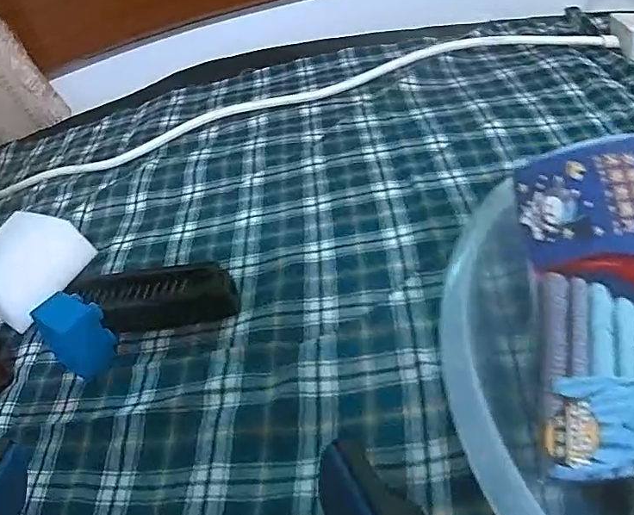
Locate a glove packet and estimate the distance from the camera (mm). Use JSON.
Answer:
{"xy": [622, 317], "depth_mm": 134}

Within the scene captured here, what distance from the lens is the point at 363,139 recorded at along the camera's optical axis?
325 mm

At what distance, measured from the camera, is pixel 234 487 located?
6.68 inches

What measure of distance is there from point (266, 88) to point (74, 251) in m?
0.235

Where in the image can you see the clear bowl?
[484,412]

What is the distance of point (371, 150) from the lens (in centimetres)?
31.5

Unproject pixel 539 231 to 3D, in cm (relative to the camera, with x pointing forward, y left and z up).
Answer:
(15.8, -7.2, 0.9)

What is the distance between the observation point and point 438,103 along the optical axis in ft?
1.129

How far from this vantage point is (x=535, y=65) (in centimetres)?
36.1

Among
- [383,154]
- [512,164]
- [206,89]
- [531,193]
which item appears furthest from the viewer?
[206,89]

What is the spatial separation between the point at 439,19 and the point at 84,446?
457 millimetres

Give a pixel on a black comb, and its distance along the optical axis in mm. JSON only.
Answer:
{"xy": [161, 295], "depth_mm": 233}

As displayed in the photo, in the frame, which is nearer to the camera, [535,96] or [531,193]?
[531,193]

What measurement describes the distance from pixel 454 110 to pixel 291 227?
0.479 feet

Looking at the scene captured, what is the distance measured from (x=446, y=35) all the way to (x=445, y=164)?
0.211 meters

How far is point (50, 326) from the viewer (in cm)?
20.4

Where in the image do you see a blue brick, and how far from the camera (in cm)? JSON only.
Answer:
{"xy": [77, 331], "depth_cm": 20.6}

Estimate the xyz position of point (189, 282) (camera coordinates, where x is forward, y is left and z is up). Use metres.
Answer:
(0.239, 0.059, -0.011)

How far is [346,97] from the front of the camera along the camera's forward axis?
1.237 feet

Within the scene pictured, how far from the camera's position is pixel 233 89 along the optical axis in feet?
1.439

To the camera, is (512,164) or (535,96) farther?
(535,96)
